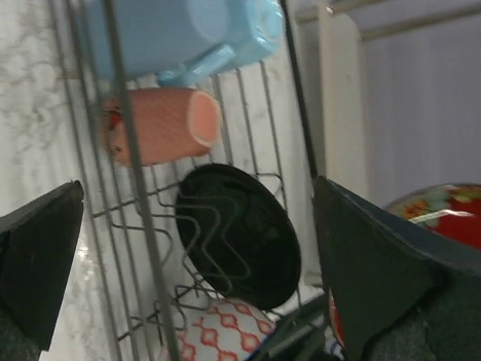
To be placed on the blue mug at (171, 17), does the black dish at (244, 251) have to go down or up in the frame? up
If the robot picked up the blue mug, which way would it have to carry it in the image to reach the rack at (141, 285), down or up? down
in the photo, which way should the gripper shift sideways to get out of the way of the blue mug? right
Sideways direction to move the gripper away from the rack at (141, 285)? right
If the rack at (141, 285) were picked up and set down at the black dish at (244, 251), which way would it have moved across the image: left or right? right
